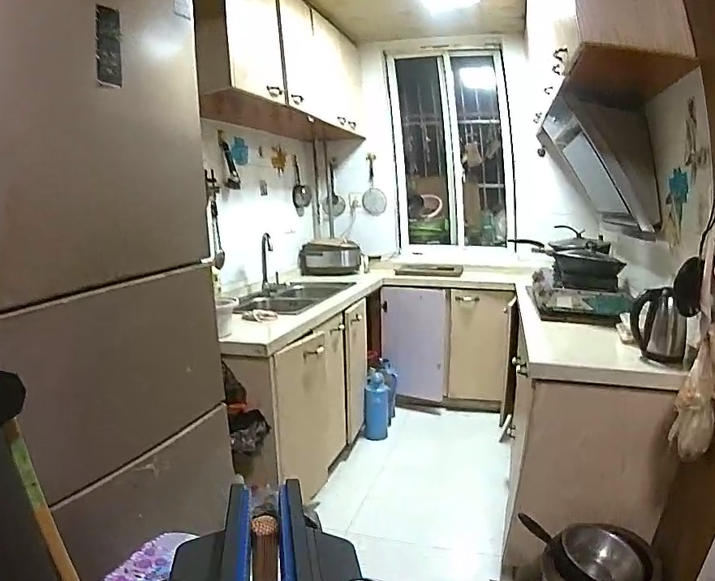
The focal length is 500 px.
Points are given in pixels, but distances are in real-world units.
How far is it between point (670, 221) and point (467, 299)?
54.04 inches

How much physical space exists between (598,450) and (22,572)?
1.500 m

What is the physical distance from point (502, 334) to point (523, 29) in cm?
188.1

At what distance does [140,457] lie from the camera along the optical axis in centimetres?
87.7

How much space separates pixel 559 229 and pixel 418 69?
1.544 meters

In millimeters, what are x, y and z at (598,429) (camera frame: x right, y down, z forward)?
(702, 360, 1272)

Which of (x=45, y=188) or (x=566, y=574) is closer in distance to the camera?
(x=45, y=188)

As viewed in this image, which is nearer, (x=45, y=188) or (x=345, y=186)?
(x=45, y=188)

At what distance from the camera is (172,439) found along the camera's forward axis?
96.8 cm

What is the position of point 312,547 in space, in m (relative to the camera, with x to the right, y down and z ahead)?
(-0.008, 0.052, 0.093)

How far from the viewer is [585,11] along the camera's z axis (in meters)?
1.110

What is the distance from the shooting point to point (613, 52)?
1.167 metres

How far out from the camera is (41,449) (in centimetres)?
66.4

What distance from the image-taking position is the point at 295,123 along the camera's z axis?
248.1 cm

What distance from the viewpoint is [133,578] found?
0.570 meters

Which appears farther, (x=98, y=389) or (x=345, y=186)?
(x=345, y=186)

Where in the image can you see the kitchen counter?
(587, 356)

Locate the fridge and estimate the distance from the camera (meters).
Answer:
[85,218], 0.756 meters

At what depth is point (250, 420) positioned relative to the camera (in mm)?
1571
